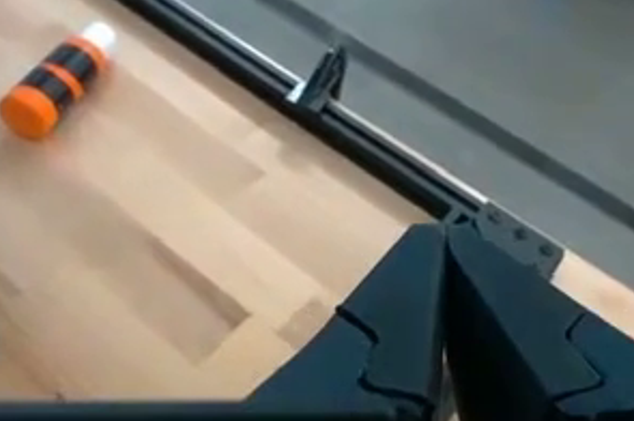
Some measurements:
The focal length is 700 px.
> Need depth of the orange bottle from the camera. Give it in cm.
The camera's distance to the orange bottle comes out to 43.6 cm.
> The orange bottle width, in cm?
Measured across, the orange bottle comes to 3.4 cm.
